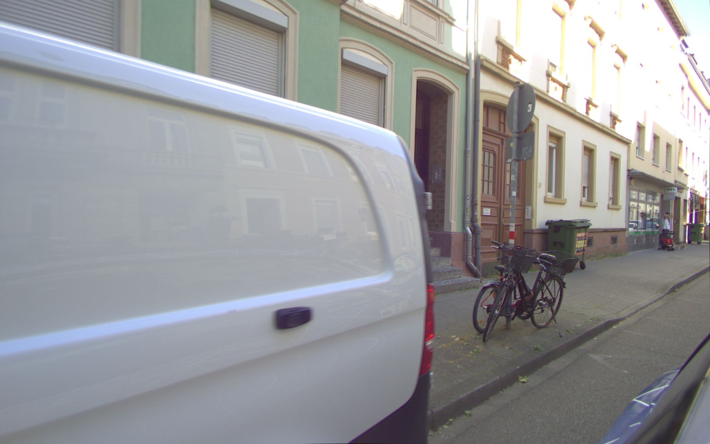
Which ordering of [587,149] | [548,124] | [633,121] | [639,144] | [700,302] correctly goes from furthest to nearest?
[639,144]
[633,121]
[587,149]
[548,124]
[700,302]

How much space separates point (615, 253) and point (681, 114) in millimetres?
13824

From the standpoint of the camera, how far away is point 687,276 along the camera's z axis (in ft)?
30.9

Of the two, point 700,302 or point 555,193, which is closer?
point 700,302

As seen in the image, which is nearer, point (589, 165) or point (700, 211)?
point (589, 165)

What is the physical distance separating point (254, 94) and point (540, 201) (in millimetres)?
10425

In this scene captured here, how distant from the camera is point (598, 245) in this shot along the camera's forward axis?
12877 millimetres

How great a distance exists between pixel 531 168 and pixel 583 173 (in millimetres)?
3585

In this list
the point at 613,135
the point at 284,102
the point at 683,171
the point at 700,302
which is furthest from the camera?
the point at 683,171

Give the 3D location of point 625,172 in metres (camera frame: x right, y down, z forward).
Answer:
(11.19, -1.77, 14.95)

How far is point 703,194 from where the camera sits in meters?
24.6

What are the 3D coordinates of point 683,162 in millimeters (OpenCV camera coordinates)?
(20726, -3295, 22845)

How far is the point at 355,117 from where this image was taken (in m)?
1.42

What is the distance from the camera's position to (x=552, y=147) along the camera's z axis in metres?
11.4

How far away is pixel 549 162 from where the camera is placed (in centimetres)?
1154

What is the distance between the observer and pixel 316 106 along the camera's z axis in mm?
1311

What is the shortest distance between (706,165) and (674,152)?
11956 millimetres

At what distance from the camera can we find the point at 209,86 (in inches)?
42.3

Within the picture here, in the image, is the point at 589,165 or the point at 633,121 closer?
the point at 589,165

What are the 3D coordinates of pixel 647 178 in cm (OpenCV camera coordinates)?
(1396, -179, 1723)

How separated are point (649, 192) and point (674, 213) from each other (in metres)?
5.79

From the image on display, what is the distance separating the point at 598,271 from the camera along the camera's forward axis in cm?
957

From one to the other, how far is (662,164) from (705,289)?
13.9 metres
